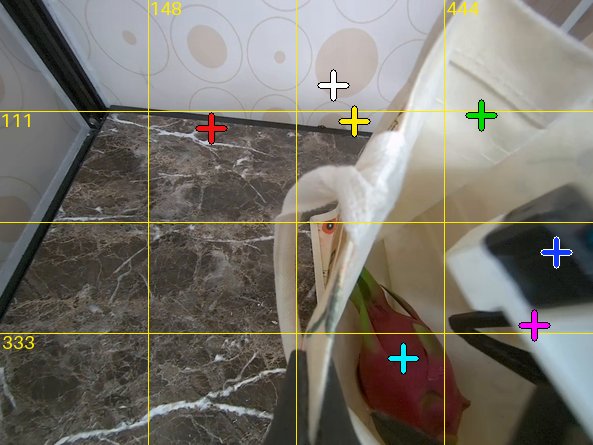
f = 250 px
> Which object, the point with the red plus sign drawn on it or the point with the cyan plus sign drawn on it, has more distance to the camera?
the point with the red plus sign drawn on it
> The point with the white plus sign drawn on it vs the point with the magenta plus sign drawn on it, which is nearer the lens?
the point with the magenta plus sign drawn on it
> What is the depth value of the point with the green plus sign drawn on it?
~12.3 centimetres
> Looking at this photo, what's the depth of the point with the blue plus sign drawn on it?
~7.8 centimetres
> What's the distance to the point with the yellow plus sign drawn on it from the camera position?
~49.9 centimetres
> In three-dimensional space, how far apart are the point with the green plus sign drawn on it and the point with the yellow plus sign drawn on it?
~40.2 centimetres
